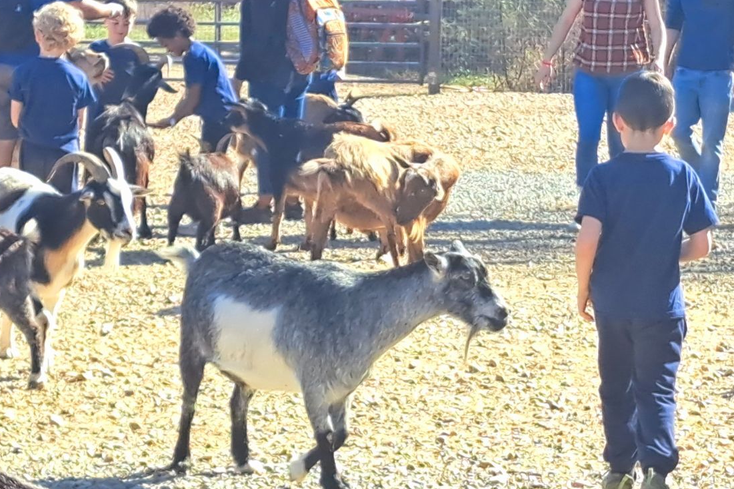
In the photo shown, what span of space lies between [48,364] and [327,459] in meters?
2.25

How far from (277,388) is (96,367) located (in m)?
2.02

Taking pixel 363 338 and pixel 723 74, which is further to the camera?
pixel 723 74

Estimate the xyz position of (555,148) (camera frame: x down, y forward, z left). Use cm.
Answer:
(-107, 1611, -210)

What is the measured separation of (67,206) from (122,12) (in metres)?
2.82

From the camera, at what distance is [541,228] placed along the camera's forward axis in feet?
38.1

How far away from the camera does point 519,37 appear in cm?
2199

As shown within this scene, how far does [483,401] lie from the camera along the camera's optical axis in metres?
6.93

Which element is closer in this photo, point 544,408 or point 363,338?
point 363,338

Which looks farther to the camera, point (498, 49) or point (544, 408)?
point (498, 49)

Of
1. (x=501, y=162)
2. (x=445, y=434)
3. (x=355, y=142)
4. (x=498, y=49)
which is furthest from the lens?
(x=498, y=49)

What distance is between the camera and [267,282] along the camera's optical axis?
559cm

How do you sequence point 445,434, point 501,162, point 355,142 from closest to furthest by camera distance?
point 445,434, point 355,142, point 501,162

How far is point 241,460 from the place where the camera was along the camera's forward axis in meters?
5.75

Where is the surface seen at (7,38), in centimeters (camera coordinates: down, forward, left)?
(-121, 843, 210)

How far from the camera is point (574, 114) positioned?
1845 cm

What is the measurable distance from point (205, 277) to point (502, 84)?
16490 mm

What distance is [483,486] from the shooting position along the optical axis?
5714 mm

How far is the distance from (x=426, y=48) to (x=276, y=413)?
1565 centimetres

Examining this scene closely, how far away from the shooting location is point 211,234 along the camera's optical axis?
32.6 feet

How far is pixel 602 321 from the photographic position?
5.31 metres

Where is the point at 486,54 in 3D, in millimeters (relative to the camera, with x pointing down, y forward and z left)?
(-2930, 22152, -1837)

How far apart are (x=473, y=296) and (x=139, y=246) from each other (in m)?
5.33
